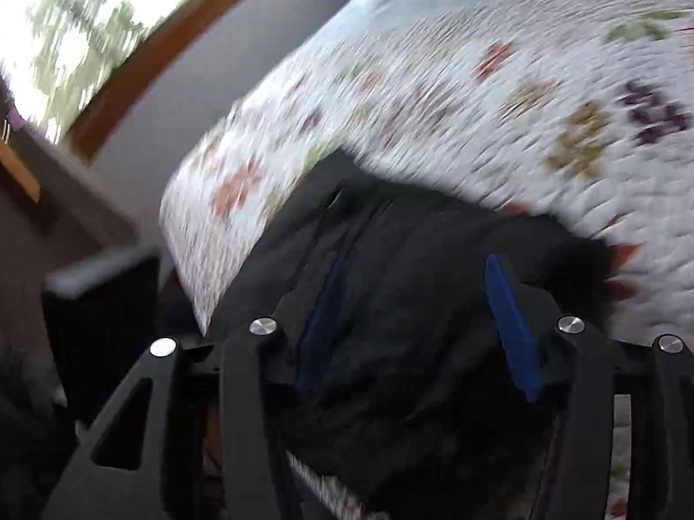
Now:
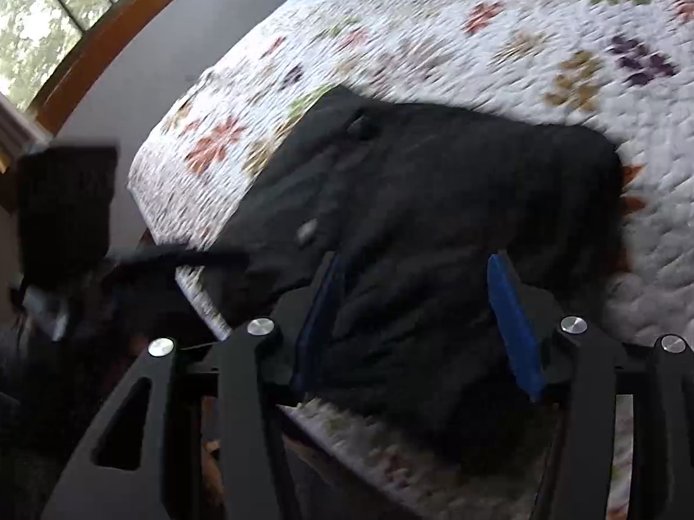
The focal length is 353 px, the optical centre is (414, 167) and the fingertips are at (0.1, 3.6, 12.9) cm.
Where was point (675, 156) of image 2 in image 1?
[679, 233]
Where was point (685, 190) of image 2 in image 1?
[684, 276]
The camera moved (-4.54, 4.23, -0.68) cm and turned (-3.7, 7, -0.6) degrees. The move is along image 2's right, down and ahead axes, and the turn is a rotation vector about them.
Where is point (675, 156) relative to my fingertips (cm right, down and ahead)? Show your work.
Same point in image 1: (679, 233)
Lens distortion: too large to triangulate
Depth by eye ≈ 21.5 cm
Right of the camera ≈ 20.0 cm
Down from the camera ≈ -0.8 cm
From the fingertips = (right, down, depth) - fingertips = (20.0, -0.8, 21.5) - (0.1, 3.6, 12.9) = (19.9, -4.4, 8.6) cm
Between the fingers? no
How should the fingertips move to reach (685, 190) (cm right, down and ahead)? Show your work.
Same point in image 1: (684, 276)
Lens distortion: too large to triangulate
Depth by eye ≈ 19.5 cm
Right of the camera ≈ 19.2 cm
Down from the camera ≈ 1.7 cm
From the fingertips = (right, down, depth) - fingertips = (19.2, 1.7, 19.5) - (0.1, 3.6, 12.9) = (19.1, -1.9, 6.6) cm
Between the fingers? no
